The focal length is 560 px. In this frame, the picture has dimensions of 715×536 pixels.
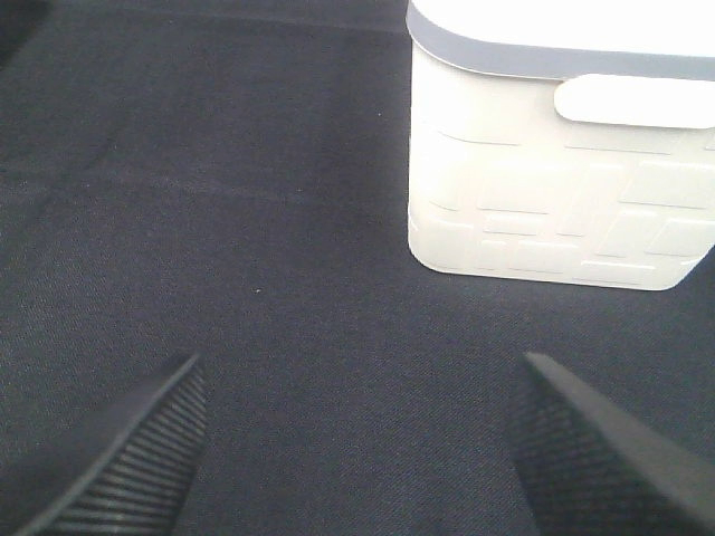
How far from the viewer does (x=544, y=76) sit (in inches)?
10.08

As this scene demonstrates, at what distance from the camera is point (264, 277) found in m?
0.419

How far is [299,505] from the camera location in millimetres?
322

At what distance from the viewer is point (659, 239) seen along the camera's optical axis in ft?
1.173

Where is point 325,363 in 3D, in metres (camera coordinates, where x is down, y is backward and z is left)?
(0.078, -0.379, 0.022)

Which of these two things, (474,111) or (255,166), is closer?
(474,111)

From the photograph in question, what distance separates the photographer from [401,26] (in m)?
0.624

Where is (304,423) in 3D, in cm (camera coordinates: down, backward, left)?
(11.0, -35.2, 3.4)

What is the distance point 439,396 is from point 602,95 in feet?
0.678

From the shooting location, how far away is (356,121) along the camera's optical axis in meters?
0.528

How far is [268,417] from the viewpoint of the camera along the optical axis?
0.355 metres

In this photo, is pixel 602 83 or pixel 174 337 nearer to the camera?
pixel 602 83

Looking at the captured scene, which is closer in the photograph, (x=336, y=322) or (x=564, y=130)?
(x=564, y=130)

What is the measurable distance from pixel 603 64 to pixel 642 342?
0.223m

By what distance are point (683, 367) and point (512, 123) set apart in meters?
0.223

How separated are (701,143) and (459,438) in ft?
0.700

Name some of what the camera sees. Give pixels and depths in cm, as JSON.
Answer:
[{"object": "white basket", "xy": [535, 190], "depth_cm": 32.8}]

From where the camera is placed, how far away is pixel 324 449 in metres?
0.343
